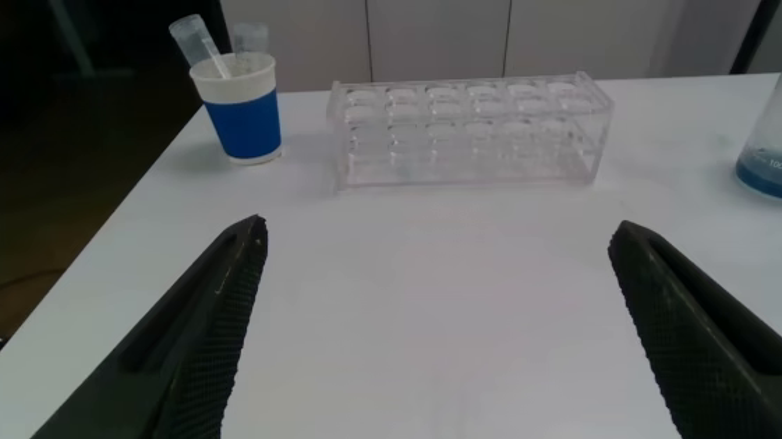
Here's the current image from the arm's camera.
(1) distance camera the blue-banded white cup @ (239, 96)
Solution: 41 cm.
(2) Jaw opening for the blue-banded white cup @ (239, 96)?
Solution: 6 cm.
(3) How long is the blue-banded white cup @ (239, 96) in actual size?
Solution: 11 cm.
